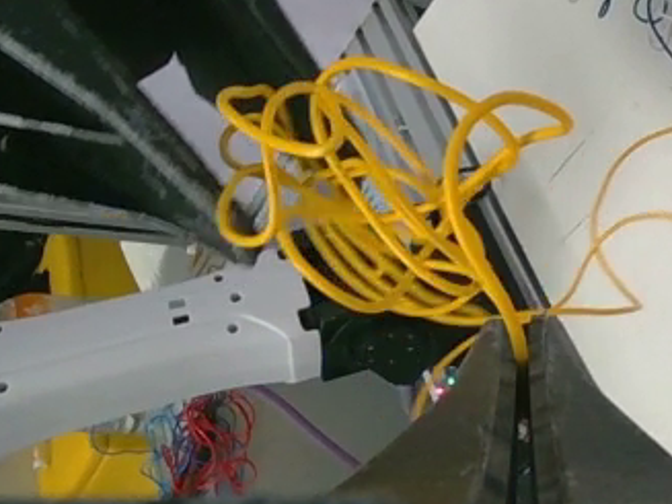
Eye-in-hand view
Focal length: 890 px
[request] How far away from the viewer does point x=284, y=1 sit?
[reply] Point x=284, y=1 has a depth from the camera of 0.745 m.
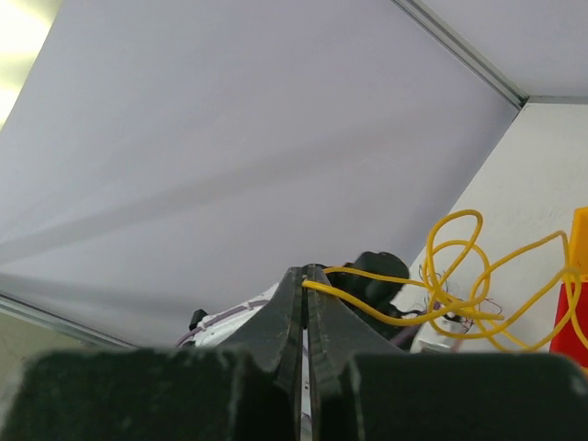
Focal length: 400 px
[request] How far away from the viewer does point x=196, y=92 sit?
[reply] Point x=196, y=92 has a depth from the camera of 0.843 m.
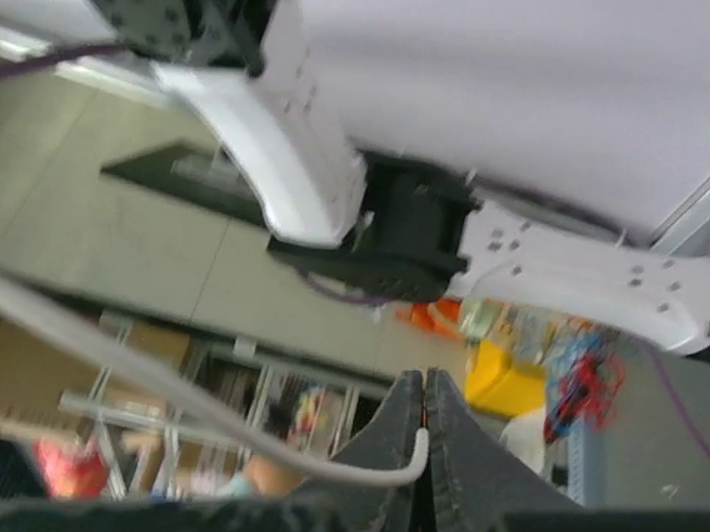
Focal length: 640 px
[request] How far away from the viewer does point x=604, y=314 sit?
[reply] Point x=604, y=314 has a depth from the camera of 0.465 m.
